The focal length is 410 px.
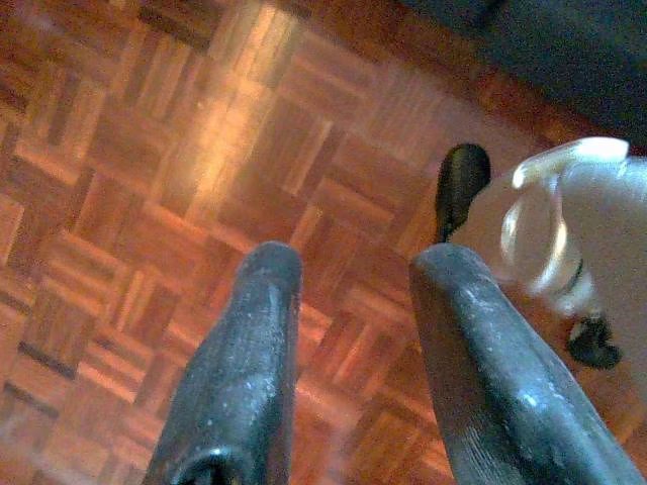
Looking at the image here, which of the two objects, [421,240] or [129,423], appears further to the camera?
[129,423]

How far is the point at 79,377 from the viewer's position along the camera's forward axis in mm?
818

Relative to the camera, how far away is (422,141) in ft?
2.074

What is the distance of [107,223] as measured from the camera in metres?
0.743

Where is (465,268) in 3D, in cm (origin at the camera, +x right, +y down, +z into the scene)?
(2.9, 0.5, 8.4)

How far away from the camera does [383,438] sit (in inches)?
29.19

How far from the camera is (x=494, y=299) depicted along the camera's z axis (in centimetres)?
7.2

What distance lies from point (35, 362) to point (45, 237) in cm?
26.9

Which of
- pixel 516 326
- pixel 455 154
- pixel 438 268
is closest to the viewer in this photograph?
pixel 516 326

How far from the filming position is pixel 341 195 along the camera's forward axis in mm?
667

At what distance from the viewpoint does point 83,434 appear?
33.17 inches

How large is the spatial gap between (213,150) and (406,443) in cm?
62.4

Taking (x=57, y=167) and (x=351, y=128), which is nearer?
(x=351, y=128)

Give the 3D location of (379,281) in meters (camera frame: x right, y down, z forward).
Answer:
(0.092, 0.067, 0.685)

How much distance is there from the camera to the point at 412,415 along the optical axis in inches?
28.48

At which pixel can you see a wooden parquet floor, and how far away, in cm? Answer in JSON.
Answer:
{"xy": [151, 151], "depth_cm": 70.3}

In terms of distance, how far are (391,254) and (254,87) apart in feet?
1.156

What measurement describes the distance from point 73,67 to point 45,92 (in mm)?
71
